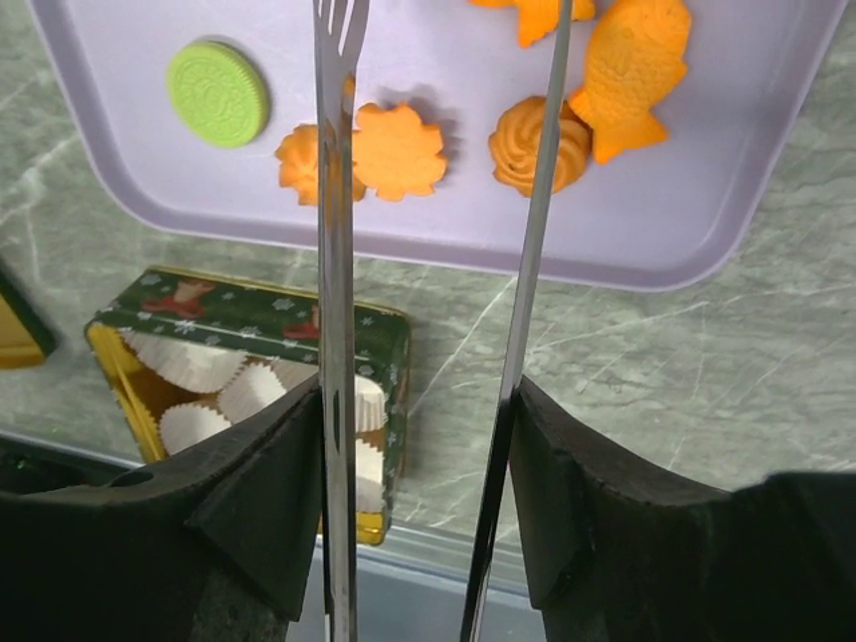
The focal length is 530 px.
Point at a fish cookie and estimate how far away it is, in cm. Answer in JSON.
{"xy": [637, 46], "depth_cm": 18.1}
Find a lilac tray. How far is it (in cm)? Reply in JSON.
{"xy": [656, 220], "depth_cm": 23.4}
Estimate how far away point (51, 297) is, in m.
0.35
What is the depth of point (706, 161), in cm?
21.4
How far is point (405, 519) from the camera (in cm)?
43.7
